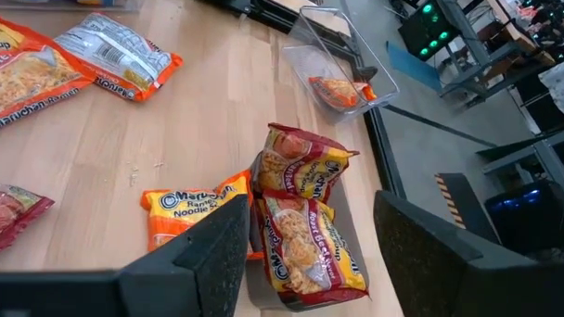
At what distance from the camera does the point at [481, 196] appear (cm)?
262.8 centimetres
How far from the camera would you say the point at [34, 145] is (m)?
0.336 metres
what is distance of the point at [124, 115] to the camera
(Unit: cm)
40.8 centimetres
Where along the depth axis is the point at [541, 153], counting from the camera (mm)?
2453 millimetres
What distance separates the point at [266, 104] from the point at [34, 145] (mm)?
346 millimetres
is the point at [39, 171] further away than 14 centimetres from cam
yes
